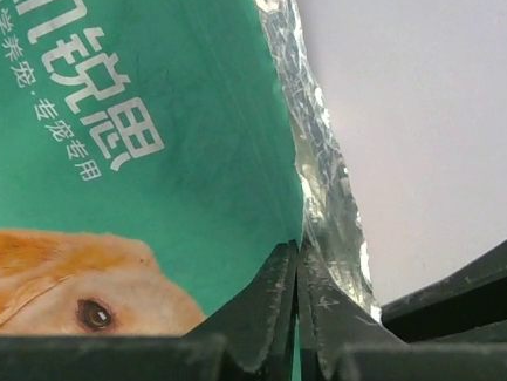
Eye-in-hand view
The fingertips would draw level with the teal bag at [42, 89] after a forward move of 2.5 centimetres.
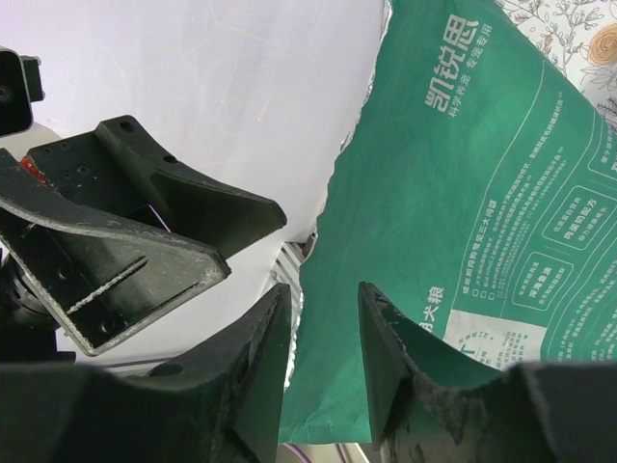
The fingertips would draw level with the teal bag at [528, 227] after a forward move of 5.2 centimetres.
